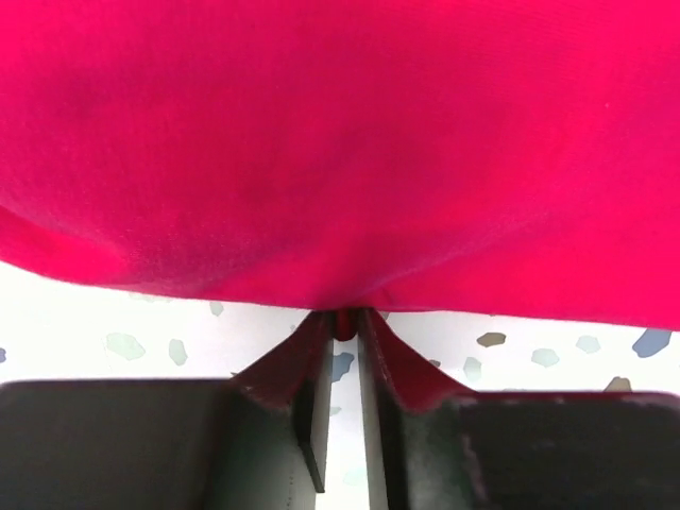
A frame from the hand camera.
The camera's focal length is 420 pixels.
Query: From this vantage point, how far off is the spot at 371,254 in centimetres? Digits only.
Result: 11.7
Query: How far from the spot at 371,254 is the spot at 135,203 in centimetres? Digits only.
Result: 6.1
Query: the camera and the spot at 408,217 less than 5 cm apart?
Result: no
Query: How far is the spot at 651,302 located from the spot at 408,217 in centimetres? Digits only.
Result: 9.5
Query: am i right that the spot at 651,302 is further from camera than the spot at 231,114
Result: yes
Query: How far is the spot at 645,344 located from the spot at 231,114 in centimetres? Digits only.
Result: 16.4
